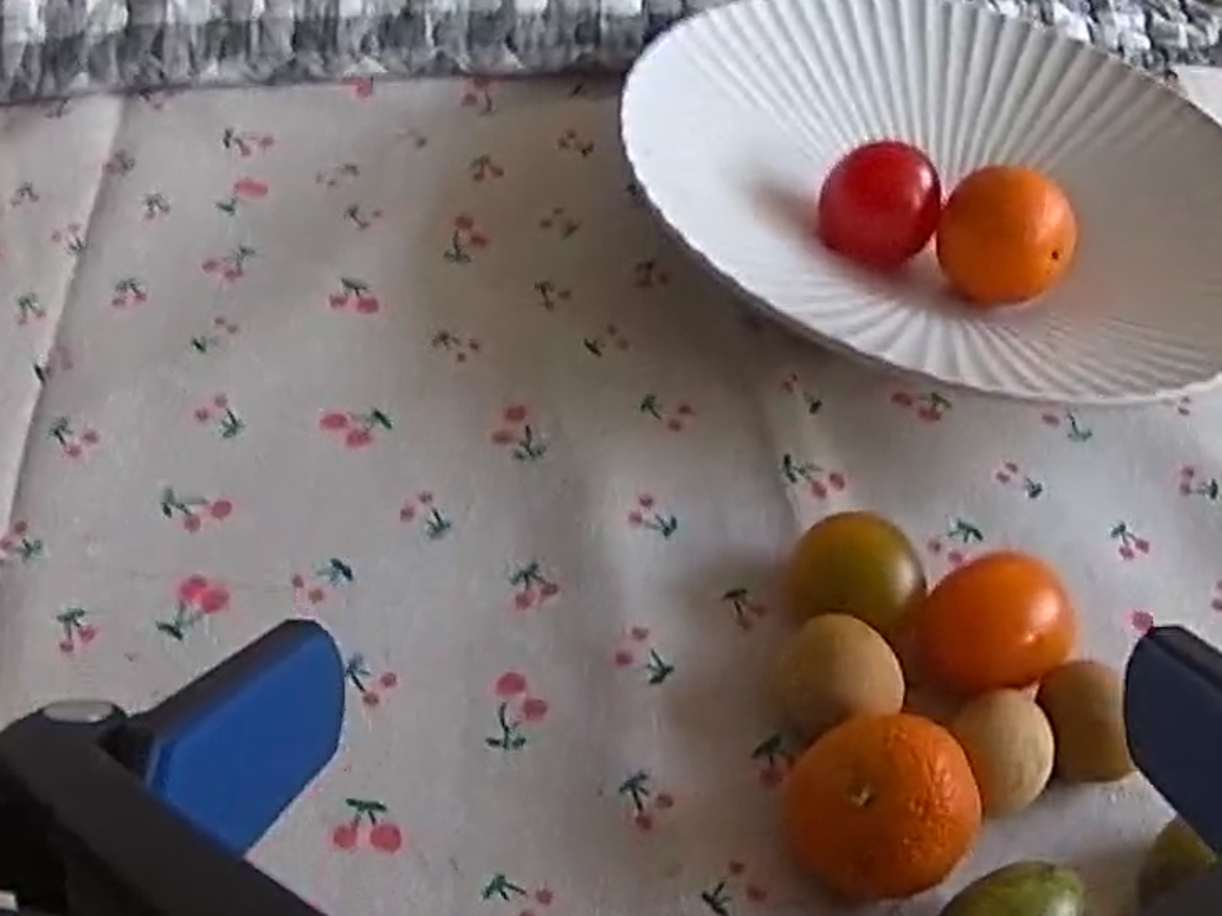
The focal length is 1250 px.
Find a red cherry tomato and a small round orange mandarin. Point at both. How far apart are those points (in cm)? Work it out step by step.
Red cherry tomato: pixel (878, 205), depth ≈ 36.4 cm
Small round orange mandarin: pixel (1007, 234), depth ≈ 35.6 cm
Difference across the image ≈ 3.8 cm
Depth difference = 36.4 - 35.6 = 0.8 cm
Straight-line distance = √(difference across the image² + depth difference²) = √(3.8² + 0.8²) = 3.9 cm
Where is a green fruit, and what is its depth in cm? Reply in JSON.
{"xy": [1007, 911], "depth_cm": 20.8}
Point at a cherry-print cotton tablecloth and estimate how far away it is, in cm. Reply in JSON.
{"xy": [79, 424], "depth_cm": 29.2}
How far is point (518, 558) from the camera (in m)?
0.28
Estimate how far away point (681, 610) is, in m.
0.28
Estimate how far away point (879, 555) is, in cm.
27.3
